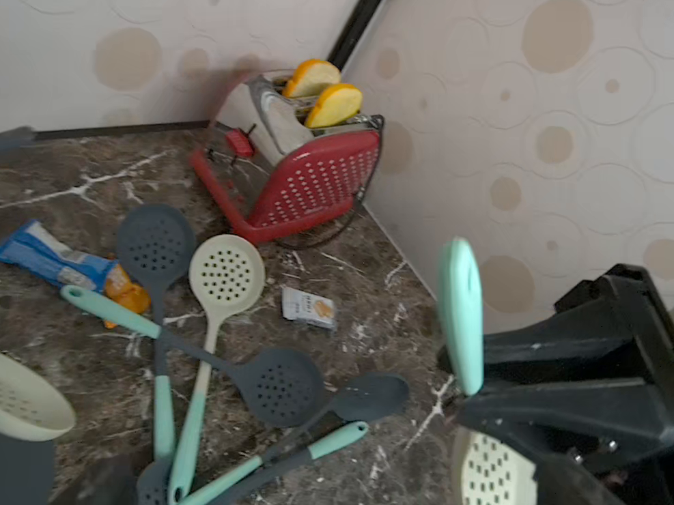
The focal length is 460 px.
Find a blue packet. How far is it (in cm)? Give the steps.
Position in the image: (29, 248)
Endpoints: (8, 237), (105, 278)
Apparent size = sqrt((105 - 8)**2 + (278 - 237)**2) = 105 px
Actual size ~ 11.7 cm
Distance from the camera = focal length * actual size / apparent size = 460 * 11.7 / 105 = 51.3 cm
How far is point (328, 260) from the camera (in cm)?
78.8
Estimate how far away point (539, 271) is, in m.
0.796
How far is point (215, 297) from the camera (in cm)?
62.3
